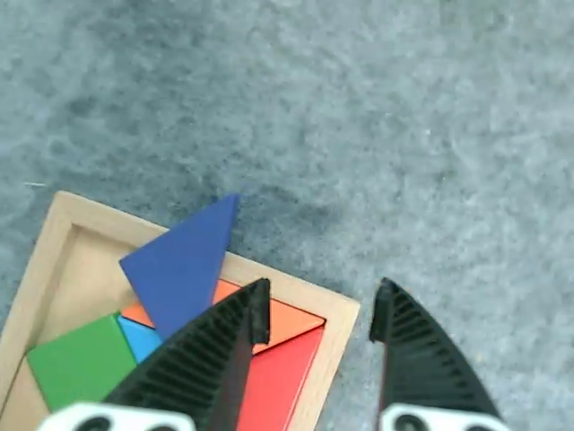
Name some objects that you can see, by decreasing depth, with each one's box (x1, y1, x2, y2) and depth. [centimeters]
1. wooden puzzle tray: [0, 192, 360, 431]; 15.3 cm
2. orange triangle block: [121, 280, 325, 354]; 14.9 cm
3. blue triangle block: [117, 316, 161, 364]; 14.8 cm
4. orange triangle block: [237, 327, 324, 431]; 14.8 cm
5. green block: [28, 314, 136, 410]; 14.7 cm
6. blue triangle block: [120, 195, 239, 339]; 14.3 cm

